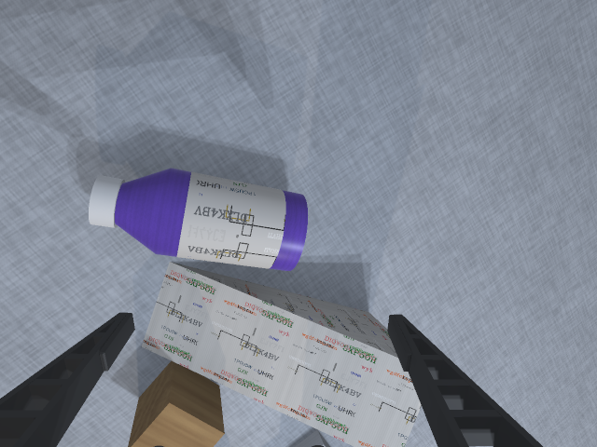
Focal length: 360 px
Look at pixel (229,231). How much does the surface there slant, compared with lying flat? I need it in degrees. 2 deg
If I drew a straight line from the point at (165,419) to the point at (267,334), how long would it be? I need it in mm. 81 millimeters
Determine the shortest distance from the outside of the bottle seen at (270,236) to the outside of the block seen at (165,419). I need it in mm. 89 millimeters
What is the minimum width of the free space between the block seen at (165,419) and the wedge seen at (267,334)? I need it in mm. 4 millimeters
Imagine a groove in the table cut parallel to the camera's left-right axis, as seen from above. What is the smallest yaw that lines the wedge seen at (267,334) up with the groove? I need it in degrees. 21 deg
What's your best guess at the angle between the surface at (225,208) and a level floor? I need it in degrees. 26 deg
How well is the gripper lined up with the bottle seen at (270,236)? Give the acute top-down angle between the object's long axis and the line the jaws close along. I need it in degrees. 12 deg
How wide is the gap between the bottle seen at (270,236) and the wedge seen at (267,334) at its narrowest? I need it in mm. 19 millimeters
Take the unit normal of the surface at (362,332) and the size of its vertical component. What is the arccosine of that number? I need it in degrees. 90 deg
